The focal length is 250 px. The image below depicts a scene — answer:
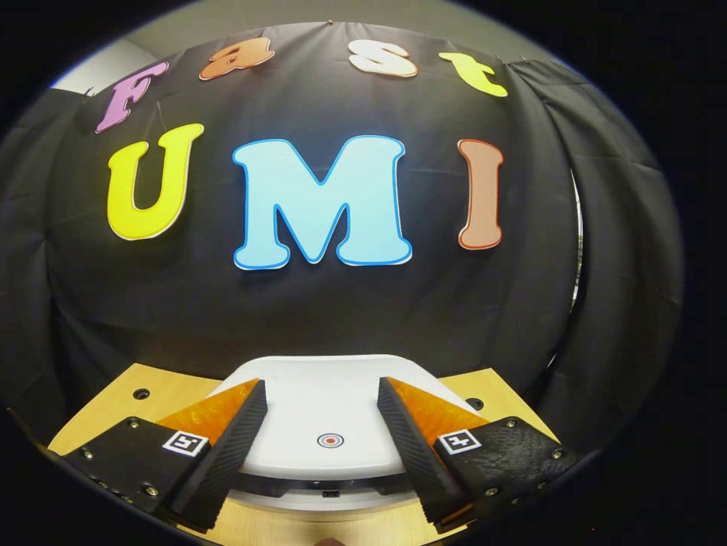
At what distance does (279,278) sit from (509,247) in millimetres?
565

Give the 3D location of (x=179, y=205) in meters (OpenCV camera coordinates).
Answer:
(-0.355, -0.160, 0.358)

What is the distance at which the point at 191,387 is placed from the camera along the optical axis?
1.445 ft

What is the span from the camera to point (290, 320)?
0.47m

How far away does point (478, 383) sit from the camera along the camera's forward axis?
57.3 centimetres

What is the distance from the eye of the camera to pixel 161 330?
42.4 centimetres

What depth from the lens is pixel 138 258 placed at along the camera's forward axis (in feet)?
1.21

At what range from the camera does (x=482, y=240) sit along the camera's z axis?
0.52 meters

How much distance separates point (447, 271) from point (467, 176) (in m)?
0.25

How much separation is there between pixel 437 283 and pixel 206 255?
0.49 m

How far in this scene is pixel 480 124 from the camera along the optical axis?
0.44 m

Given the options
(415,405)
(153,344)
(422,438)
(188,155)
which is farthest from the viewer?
(153,344)

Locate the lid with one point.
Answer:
(326, 414)

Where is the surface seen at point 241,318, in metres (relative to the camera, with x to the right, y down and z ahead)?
(-0.252, 0.110, 0.452)

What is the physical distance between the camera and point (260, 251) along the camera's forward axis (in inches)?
16.33

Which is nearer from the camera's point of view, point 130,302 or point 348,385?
point 348,385

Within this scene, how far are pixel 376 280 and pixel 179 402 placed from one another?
570 millimetres

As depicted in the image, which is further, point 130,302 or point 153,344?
point 153,344
